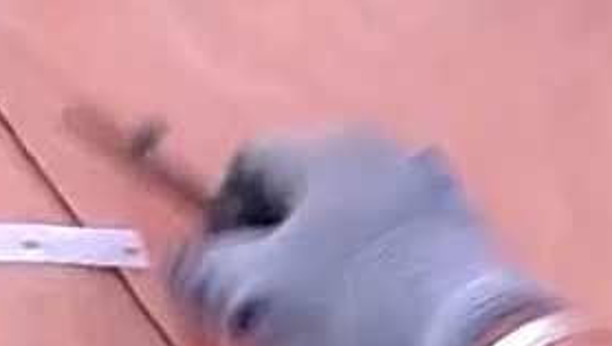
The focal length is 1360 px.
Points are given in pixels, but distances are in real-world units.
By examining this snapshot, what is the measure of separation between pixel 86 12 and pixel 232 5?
0.172ft

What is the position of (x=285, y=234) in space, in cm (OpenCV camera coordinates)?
(-0.5, 1.6, 35.6)

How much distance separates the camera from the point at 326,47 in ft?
1.609

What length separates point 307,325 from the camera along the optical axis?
0.336m

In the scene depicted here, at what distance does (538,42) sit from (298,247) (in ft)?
0.600

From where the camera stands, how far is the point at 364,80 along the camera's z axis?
0.485 meters

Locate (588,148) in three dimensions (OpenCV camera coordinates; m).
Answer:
(0.099, -0.008, 0.481)

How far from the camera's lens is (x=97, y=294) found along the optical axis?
0.433 metres

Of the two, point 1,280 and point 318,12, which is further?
point 318,12

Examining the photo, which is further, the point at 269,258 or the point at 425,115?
the point at 425,115

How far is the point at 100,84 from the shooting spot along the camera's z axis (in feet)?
1.558

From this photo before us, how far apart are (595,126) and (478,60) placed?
0.047 meters

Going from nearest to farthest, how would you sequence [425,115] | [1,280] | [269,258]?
[269,258], [1,280], [425,115]

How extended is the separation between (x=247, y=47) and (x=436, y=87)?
0.226 feet

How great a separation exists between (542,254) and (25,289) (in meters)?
0.174

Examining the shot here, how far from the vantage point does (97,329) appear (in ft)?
1.403

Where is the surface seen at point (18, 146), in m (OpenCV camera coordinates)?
(-0.098, -0.009, 0.460)

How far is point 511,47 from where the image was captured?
0.496 metres

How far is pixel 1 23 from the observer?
1.577 feet

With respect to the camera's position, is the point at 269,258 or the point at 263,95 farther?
the point at 263,95

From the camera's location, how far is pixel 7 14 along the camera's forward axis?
483 mm

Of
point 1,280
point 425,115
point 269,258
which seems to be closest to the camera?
point 269,258

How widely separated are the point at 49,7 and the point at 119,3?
2.5 cm
